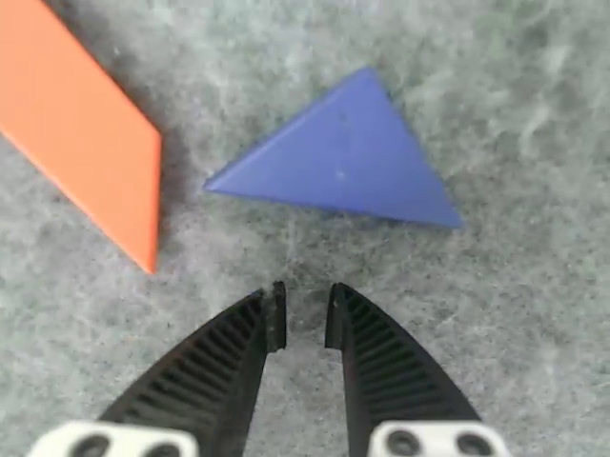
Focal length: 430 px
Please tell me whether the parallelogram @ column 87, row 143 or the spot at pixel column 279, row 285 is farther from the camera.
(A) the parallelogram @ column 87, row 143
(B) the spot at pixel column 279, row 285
(B) the spot at pixel column 279, row 285
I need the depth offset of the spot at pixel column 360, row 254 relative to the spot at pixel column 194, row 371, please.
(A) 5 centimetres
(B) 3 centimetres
(B) 3 centimetres
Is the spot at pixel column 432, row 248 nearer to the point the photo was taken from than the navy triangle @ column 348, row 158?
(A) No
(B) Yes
(A) No
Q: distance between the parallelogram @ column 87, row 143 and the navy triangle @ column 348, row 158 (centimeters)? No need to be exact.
6 centimetres
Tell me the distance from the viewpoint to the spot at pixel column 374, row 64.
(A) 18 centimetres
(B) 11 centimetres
(B) 11 centimetres
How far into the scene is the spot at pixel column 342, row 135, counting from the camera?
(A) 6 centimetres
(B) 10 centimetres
(B) 10 centimetres
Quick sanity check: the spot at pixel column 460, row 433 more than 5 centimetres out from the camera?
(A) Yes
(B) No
(A) Yes
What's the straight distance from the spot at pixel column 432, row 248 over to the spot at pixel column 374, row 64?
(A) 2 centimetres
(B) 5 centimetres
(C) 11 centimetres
(B) 5 centimetres
